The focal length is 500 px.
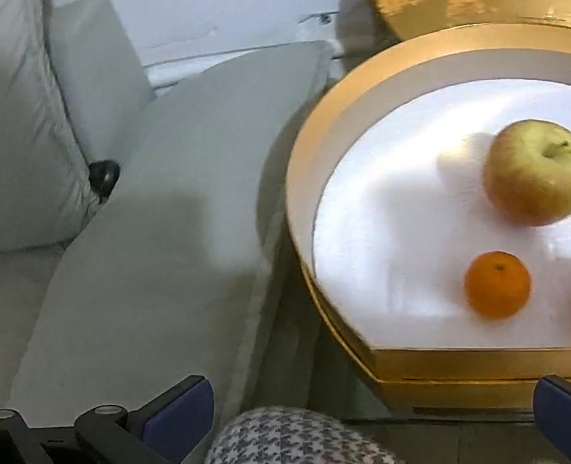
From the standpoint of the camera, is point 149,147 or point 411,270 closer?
point 411,270

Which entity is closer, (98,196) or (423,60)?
(423,60)

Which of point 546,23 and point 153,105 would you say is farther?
point 153,105

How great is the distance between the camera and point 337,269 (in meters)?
0.35

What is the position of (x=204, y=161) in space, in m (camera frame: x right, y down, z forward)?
(-0.077, -0.066, 0.458)

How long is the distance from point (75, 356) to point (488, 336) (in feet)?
1.08

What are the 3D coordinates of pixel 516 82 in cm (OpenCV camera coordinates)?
(21.1, -14.4, 41.2)

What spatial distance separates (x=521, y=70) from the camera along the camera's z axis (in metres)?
0.41

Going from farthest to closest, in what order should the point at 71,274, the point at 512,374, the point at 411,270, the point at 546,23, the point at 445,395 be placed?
1. the point at 71,274
2. the point at 546,23
3. the point at 411,270
4. the point at 445,395
5. the point at 512,374

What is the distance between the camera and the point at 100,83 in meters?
0.59

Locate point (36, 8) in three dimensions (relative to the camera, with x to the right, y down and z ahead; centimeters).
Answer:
(-28.4, -24.3, 45.3)

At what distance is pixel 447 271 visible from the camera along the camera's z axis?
1.055ft

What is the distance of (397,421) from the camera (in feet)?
0.98

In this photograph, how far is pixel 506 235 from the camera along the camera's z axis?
1.066 feet

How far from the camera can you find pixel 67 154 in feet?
1.64

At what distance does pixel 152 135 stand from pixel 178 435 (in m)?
0.46

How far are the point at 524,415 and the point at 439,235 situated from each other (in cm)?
14.1

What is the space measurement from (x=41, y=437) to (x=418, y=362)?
19.0 cm

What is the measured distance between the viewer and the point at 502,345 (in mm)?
278

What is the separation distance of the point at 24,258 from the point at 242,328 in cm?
38.3

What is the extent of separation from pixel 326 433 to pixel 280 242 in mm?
161

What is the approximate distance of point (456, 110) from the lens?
41.0 centimetres

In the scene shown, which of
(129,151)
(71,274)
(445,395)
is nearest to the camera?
(445,395)
